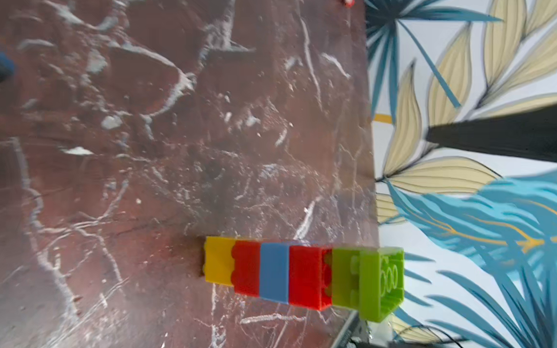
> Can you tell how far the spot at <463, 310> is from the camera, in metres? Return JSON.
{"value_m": 0.753}
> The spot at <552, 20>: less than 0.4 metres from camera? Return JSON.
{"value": false}
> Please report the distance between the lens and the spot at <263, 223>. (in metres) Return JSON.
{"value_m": 0.329}
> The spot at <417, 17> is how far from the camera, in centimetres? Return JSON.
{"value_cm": 71.2}
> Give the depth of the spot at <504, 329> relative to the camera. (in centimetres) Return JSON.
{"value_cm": 72.8}
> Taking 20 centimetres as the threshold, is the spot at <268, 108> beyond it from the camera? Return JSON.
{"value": true}
